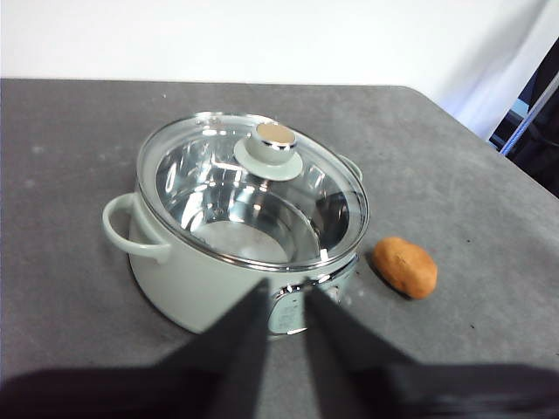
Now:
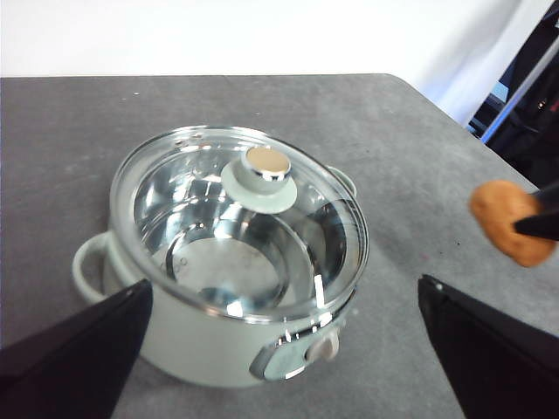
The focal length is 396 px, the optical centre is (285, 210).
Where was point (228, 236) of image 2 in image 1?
[241, 221]
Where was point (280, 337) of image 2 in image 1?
[282, 288]
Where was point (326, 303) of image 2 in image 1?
[328, 259]
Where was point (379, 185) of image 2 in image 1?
[391, 184]
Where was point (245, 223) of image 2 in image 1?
[257, 206]
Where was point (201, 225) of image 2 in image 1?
[218, 206]
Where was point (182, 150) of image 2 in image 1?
[201, 133]
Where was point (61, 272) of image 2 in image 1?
[91, 241]
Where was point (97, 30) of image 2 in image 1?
[132, 39]
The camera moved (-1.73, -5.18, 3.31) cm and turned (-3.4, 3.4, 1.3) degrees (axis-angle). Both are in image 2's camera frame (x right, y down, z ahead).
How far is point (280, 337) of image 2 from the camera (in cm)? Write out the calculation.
Same point in image 1: (282, 288)
Lens distortion: small
With the camera's turn undone = (282, 288) rotated by (3.4, -3.4, -1.3) degrees = (260, 264)
Disparity in y = 264 - 337 = -73 px
Pixels from centre = 264 - 210 = 54 px
Depth = (focal length · move down - pixels from centre · move ahead) / disparity = (396 · (-5.18) - 54 · 3.31) / (-73) = (-2051.28 - 178.74) / (-73) = -2230.02 / (-73) = 30.5 cm
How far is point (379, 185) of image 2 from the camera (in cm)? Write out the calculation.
Same point in image 1: (391, 184)
Lens distortion: small
With the camera's turn undone = (391, 184) rotated by (3.4, -3.4, -1.3) degrees = (366, 159)
Disparity in y = 159 - 185 = -26 px
Pixels from centre = 159 - 210 = -51 px
Depth = (focal length · move down - pixels from centre · move ahead) / disparity = (396 · (-5.18) - (-51) · 3.31) / (-26) = (-2051.28 - (-168.81)) / (-26) = -1882.47 / (-26) = 72.4 cm
